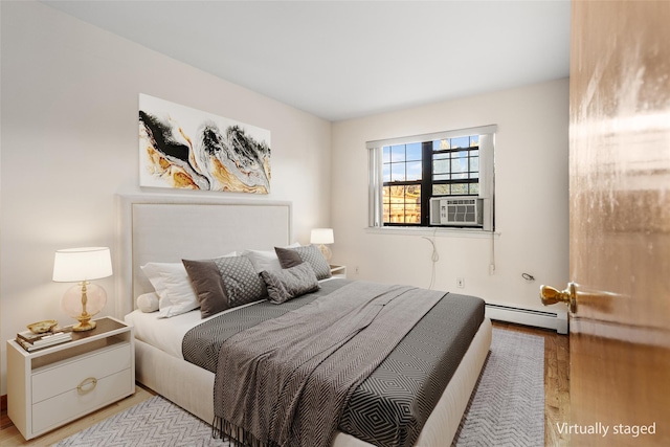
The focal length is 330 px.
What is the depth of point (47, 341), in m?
1.92
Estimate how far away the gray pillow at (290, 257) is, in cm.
319.0
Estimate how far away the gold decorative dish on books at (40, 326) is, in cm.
200.4
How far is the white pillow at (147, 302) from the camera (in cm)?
247.5
